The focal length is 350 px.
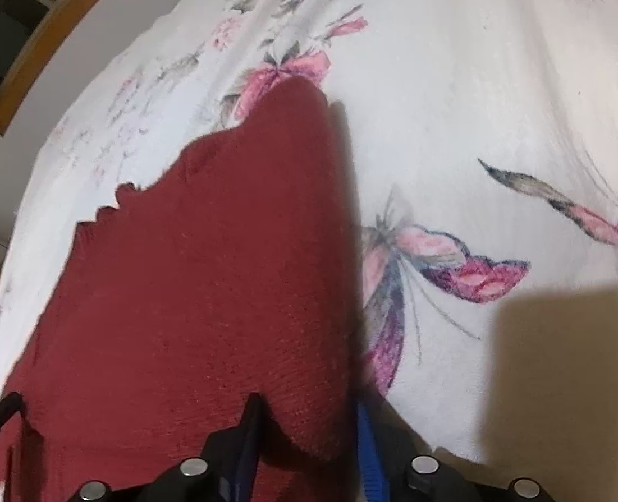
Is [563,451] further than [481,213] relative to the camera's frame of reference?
No

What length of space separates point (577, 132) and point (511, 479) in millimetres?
125

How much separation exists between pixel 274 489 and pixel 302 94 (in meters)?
0.169

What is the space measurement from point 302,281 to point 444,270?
0.048 metres

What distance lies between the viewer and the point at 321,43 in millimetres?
226

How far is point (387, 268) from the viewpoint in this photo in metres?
0.121

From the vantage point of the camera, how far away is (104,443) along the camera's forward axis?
16.1 cm

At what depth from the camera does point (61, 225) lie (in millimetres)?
500

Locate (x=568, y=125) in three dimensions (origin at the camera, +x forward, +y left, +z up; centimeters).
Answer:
(10.2, -10.1, 5.6)

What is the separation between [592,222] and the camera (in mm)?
85

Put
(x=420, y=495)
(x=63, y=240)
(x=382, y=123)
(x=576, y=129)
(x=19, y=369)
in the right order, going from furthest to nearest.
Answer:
(x=63, y=240)
(x=19, y=369)
(x=382, y=123)
(x=576, y=129)
(x=420, y=495)

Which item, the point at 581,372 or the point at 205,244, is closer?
the point at 581,372

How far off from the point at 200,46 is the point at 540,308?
21.79 inches

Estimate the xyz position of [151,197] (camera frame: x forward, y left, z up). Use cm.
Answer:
(24.3, 11.9, 4.5)

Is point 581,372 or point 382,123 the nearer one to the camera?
point 581,372

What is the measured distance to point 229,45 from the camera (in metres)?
0.371

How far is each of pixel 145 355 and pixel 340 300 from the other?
0.388 ft

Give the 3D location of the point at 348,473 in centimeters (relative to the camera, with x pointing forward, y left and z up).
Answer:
(9.3, -1.3, -7.1)

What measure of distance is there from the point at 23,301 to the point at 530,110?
74.7cm

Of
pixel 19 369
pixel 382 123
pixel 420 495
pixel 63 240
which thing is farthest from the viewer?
pixel 63 240

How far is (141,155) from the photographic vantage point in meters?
0.371

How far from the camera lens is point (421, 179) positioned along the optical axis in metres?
0.129

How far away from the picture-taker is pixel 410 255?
4.64 inches
